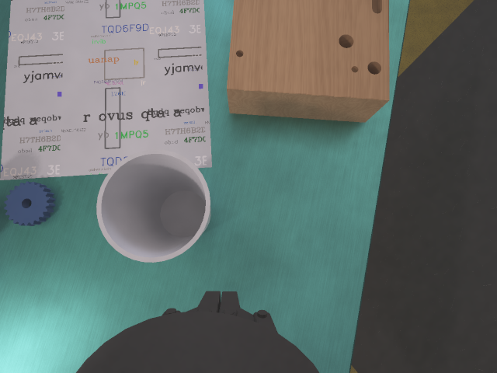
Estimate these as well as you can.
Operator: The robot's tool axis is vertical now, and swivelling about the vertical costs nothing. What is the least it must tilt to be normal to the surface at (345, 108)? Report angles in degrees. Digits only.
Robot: 90
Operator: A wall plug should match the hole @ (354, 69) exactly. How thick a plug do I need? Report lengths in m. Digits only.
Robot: 0.006
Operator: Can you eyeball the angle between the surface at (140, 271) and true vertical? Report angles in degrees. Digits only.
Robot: 90
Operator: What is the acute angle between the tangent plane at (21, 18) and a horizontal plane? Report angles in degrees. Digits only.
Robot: 0
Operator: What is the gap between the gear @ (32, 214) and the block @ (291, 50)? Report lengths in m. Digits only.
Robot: 0.192
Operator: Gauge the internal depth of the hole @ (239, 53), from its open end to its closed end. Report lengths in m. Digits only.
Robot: 0.007
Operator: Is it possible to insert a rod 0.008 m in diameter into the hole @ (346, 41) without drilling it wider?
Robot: Yes.
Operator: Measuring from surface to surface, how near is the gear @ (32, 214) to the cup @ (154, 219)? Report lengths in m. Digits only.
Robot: 0.100
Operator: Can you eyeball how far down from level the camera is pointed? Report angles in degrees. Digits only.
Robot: 81
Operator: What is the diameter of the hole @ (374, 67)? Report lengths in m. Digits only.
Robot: 0.012
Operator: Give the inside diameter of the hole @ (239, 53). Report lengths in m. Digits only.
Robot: 0.006
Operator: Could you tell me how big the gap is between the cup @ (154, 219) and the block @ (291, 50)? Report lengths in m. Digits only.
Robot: 0.081
